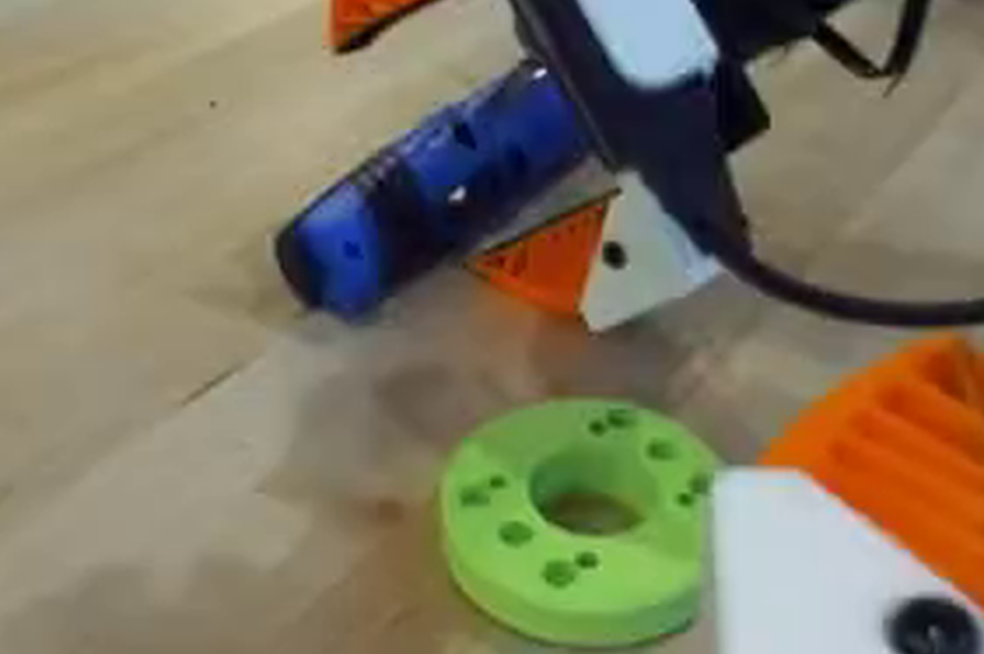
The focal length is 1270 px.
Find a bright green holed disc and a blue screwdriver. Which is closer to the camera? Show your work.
Bright green holed disc: pixel (583, 515), depth: about 39.1 cm
Blue screwdriver: pixel (428, 190), depth: about 47.7 cm
Compare the depths: 39.1 < 47.7
Closer: bright green holed disc
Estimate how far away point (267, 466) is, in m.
0.399
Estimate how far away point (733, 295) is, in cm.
50.4
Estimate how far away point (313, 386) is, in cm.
43.2
